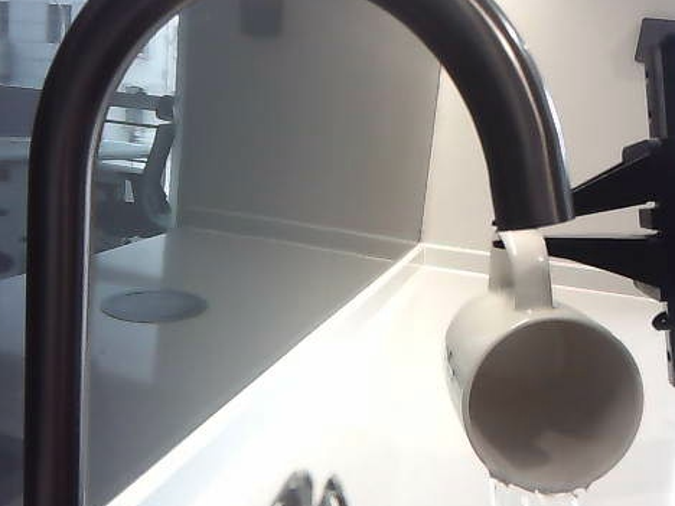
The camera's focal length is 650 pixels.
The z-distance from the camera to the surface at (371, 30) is 911 millimetres.
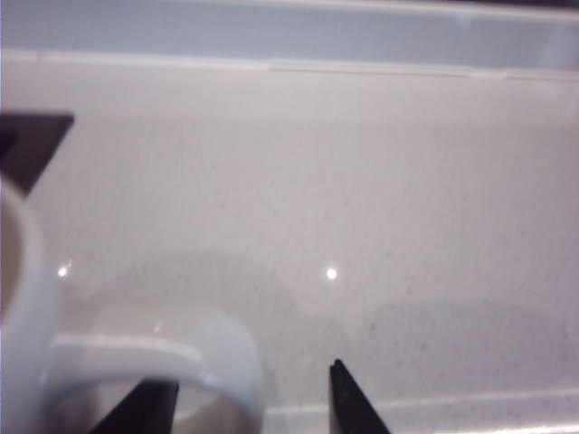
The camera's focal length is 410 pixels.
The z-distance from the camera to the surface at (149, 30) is 344 millimetres.
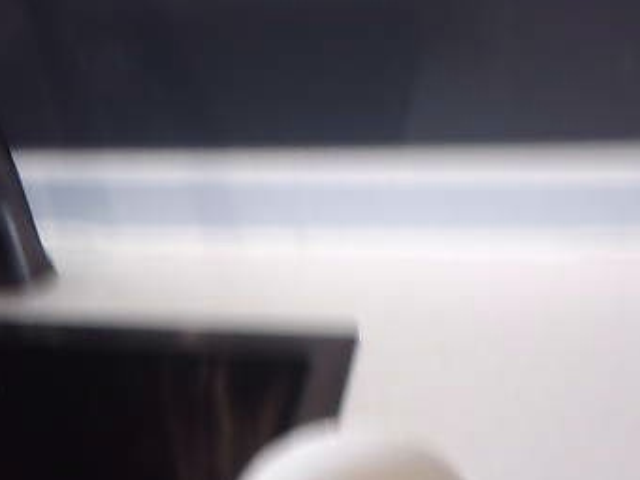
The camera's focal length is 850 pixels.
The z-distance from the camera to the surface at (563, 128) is 563 millimetres.
